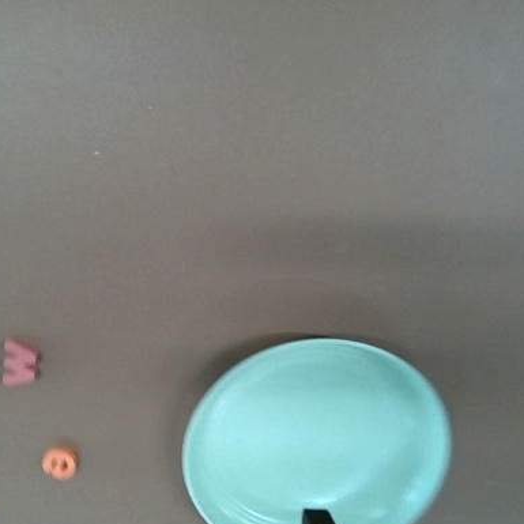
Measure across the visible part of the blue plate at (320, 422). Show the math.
True size: about 19.8 cm
Edge pixels: (184, 466), (450, 432)
Size in the image = sqrt((450 - 184)^2 + (466 - 432)^2) = 268 px
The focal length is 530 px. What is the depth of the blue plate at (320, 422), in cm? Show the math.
Distance from the camera = focal length * true size / size in the image = 530 * 19.8 / 268 = 39.2 cm
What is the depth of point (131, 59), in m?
0.326
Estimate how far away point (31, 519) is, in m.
0.450
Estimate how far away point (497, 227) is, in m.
0.357
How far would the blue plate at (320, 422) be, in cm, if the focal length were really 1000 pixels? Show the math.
Distance from the camera = focal length * true size / size in the image = 1000 * 19.8 / 268 = 73.9 cm
